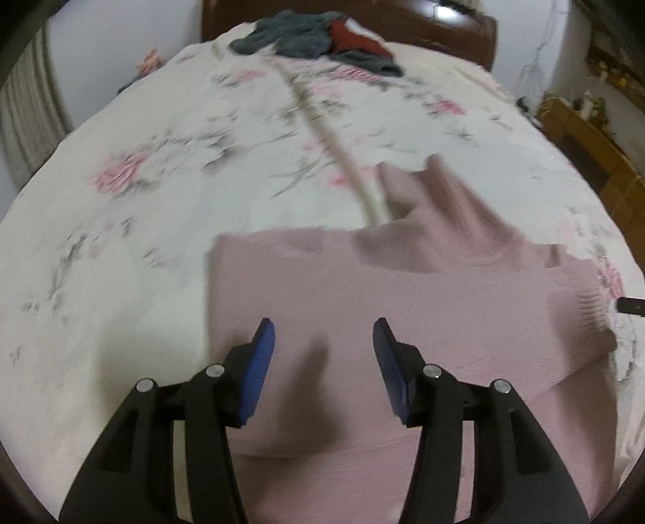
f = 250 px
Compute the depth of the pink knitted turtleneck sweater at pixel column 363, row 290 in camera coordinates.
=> ~192 mm
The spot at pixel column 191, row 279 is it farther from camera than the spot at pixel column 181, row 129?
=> No
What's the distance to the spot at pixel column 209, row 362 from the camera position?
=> ~143 mm
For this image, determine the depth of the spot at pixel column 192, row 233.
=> ~207 mm
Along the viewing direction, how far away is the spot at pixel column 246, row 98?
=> ~391 mm
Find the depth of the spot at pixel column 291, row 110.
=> ~374 mm
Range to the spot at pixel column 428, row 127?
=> ~399 mm
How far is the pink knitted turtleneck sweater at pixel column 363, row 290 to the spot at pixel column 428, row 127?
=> ~395 mm
